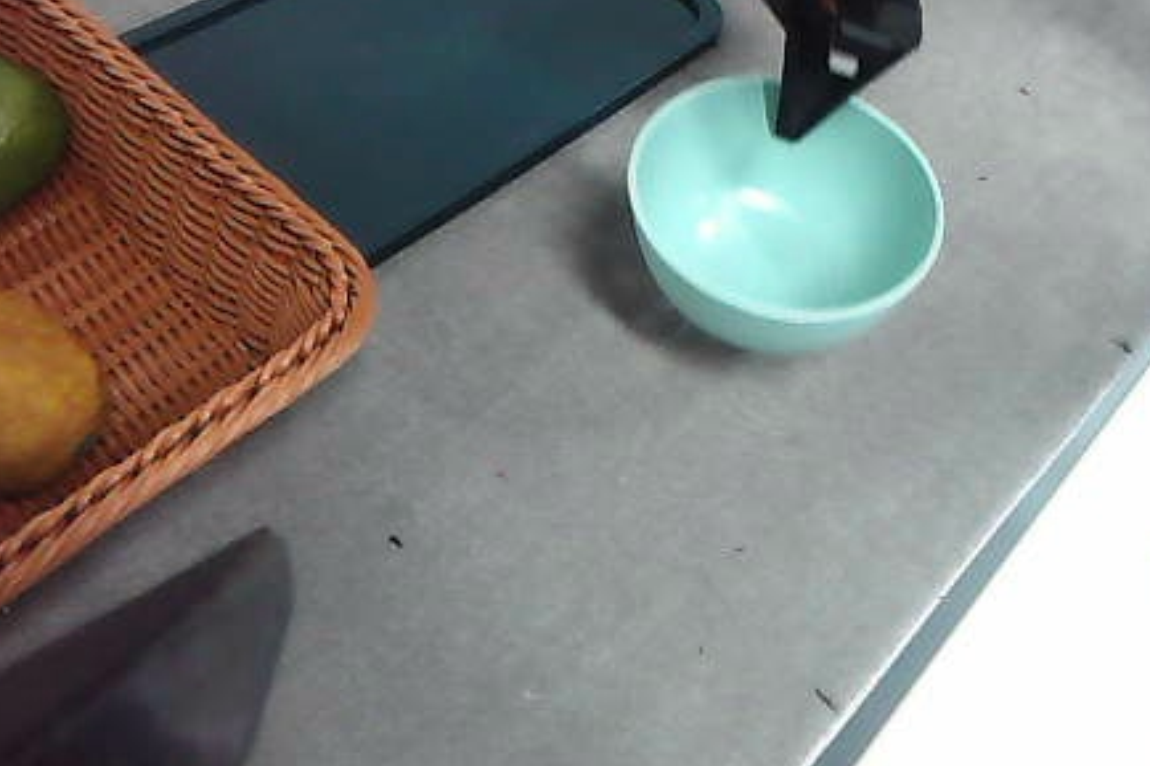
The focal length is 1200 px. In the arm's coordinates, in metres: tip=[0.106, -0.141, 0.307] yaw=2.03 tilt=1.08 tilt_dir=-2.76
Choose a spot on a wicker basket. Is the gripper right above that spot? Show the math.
Wicker basket: at (245, 295)
Going straight down, the gripper lands: below the image
Gap right in the image ≈ -0.146 m
Gap up in the image ≈ 0.221 m
Image right, in the arm's axes = (cos(yaw), sin(yaw)) = (cos(2.03), sin(2.03)) = (-0.443, 0.896)
Image up, in the arm's axes = (-sin(yaw), cos(yaw)) = (-0.896, -0.443)
Move = gap right * image right + gap up * image up = -0.146 * (-0.443, 0.896) + 0.221 * (-0.896, -0.443) = (-0.133, -0.229) m
Goal = tip + move = (0.106, -0.141) + (-0.133, -0.229) = (-0.027, -0.370) m
Length of the move = sqrt((-0.133)^2 + (-0.229)^2) = 0.265 m
Lined up (within 0.02 m)? 0.265 >= 0.02, so no
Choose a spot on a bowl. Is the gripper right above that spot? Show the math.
Bowl: at (788, 218)
Going straight down, the gripper lands: below the image
Gap right in the image ≈ 0.056 m
Gap up in the image ≈ 0.297 m
Image right, in the arm's axes = (cos(yaw), sin(yaw)) = (cos(2.03), sin(2.03)) = (-0.443, 0.896)
Image up, in the arm's axes = (-sin(yaw), cos(yaw)) = (-0.896, -0.443)
Move = gap right * image right + gap up * image up = 0.056 * (-0.443, 0.896) + 0.297 * (-0.896, -0.443) = (-0.291, -0.081) m
Goal = tip + move = (0.106, -0.141) + (-0.291, -0.081) = (-0.185, -0.222) m
Length of the move = sqrt((-0.291)^2 + (-0.081)^2) = 0.302 m
Lined up (within 0.02 m)? 0.302 >= 0.02, so no
